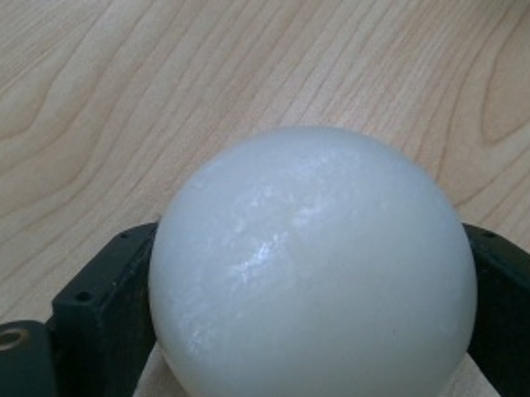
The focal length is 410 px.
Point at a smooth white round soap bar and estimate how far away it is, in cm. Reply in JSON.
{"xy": [313, 272], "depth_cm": 6.6}
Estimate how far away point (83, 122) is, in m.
0.126
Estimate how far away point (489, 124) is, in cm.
12.3
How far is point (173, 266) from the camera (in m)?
0.073
